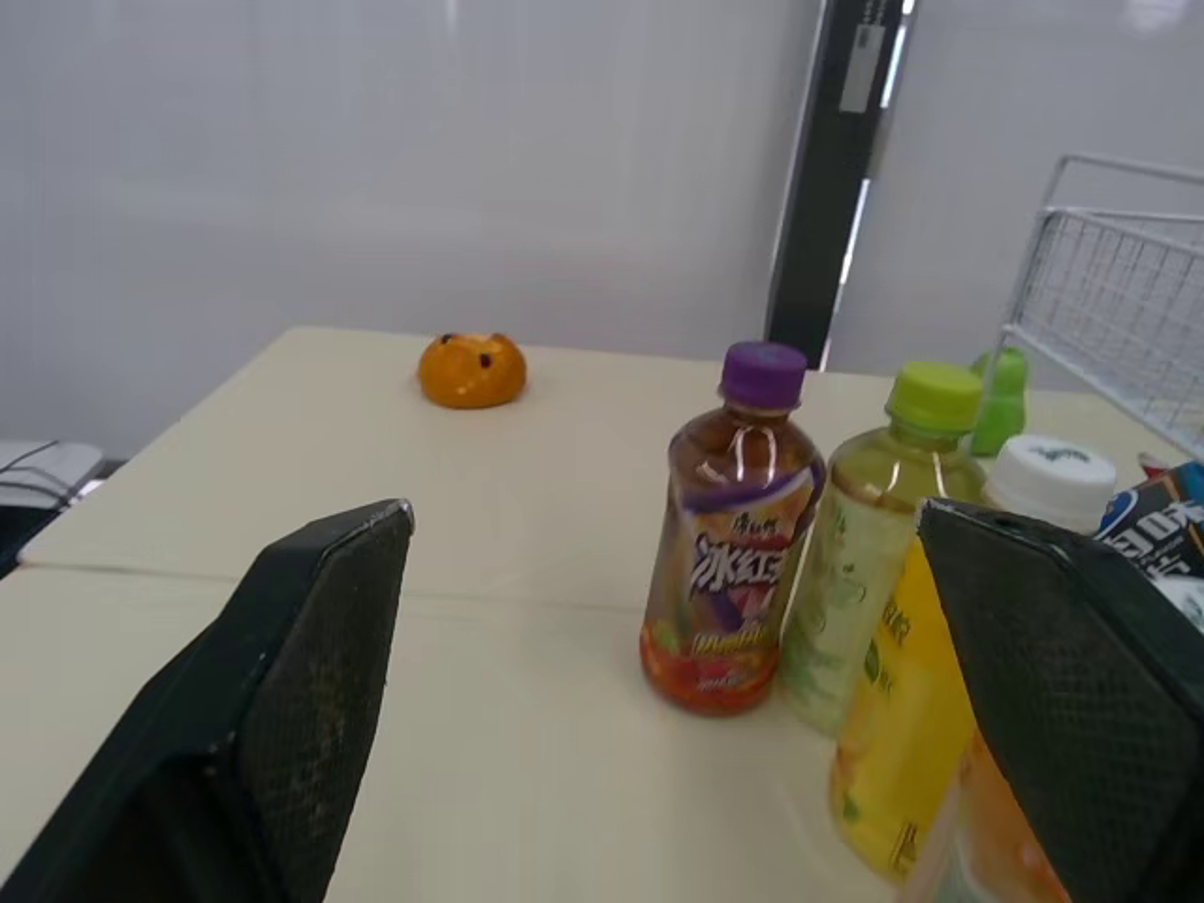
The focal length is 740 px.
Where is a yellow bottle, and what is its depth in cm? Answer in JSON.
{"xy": [909, 728], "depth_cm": 23.3}
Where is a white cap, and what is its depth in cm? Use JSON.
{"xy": [1056, 480], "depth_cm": 19.7}
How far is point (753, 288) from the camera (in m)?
0.795
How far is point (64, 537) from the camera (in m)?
0.395
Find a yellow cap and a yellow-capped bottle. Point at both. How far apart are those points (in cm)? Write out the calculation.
Yellow cap: at (934, 396), depth ≈ 25.6 cm
Yellow-capped bottle: at (905, 461), depth ≈ 26.7 cm
Gap in the image plane ≈ 2.4 cm
Depth gap = 26.7 - 25.6 = 1.1 cm
Total distance = √(gap in the image plane² + depth gap²) = √(2.4² + 1.1²) = 2.6 cm
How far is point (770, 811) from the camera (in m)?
0.289
